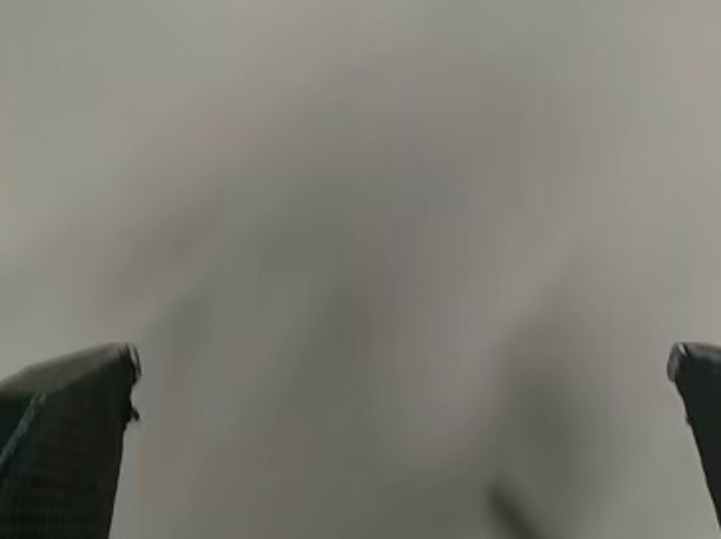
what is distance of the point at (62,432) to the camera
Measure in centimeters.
7.5 cm
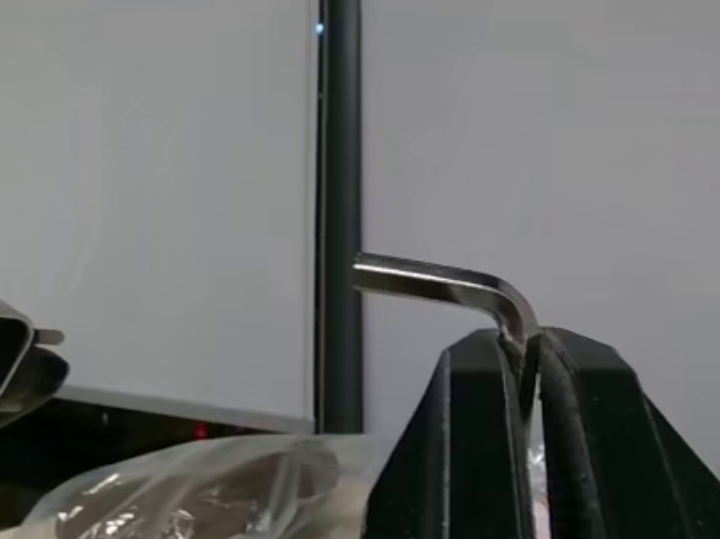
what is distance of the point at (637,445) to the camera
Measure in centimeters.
6.3 cm
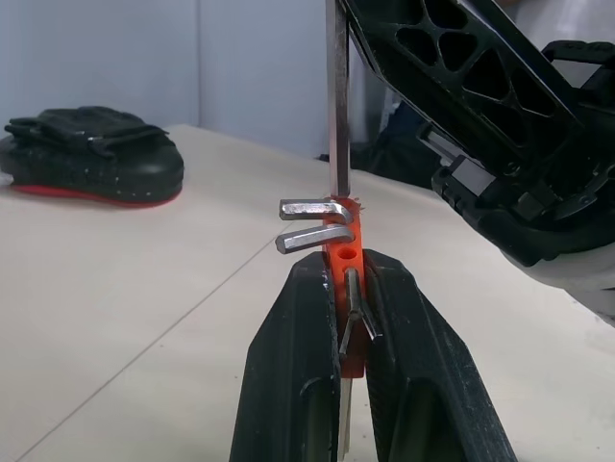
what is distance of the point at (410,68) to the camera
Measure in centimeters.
7.7 cm
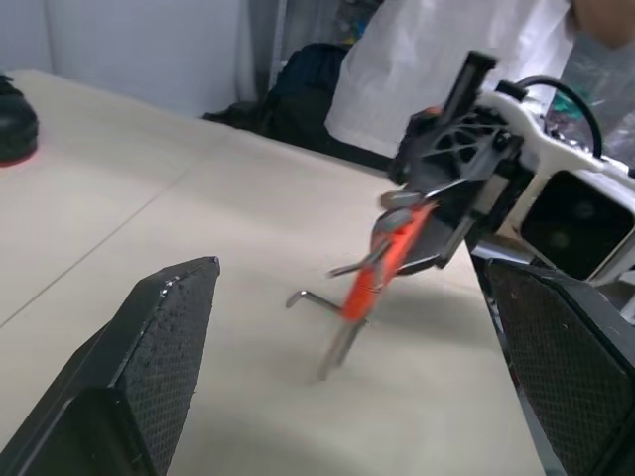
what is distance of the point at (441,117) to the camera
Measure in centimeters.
17.1 cm
